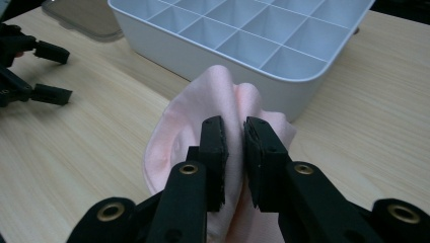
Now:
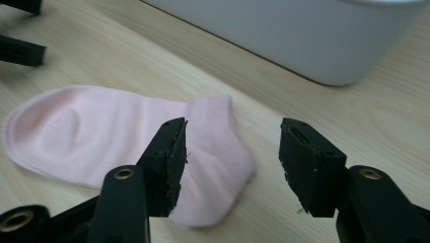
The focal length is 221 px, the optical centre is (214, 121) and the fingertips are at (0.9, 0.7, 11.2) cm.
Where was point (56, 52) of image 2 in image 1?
[77, 94]
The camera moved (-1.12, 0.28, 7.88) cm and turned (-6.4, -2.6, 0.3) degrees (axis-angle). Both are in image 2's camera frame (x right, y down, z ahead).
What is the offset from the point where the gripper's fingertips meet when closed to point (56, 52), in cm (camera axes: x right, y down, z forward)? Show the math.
In image 1: (77, 94)
Lens distortion: small
Corrected for the turn = (77, 94) rotated by (6.4, 2.6, -0.3) degrees = (88, 70)
Disparity in x = 88 - 56 = 32 px
Pixels from centre = 88 - 214 = -126 px
Depth = (focal length * move right - pixels from centre * move ahead) / disparity = (221 * (-1.12) - (-126) * 7.88) / 32 = (-247.52 - (-992.88)) / 32 = 745.36 / 32 = 23.3 cm
Right of the camera ~ -16.9 cm
Down from the camera ~ -7.4 cm
Offset = (right, down, depth) - fingertips = (-16.9, -7.4, 23.3) - (0.9, 0.7, 11.2) = (-17.8, -8.1, 12.1) cm
Between the fingers? no
